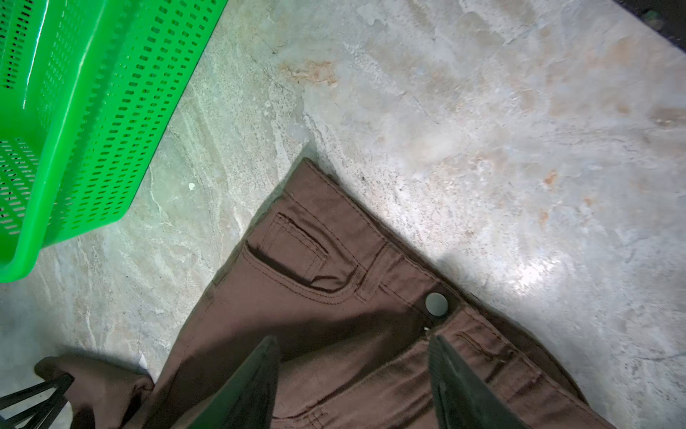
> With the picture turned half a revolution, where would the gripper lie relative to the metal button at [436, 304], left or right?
Right.
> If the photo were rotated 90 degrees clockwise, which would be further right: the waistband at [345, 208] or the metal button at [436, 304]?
The waistband.
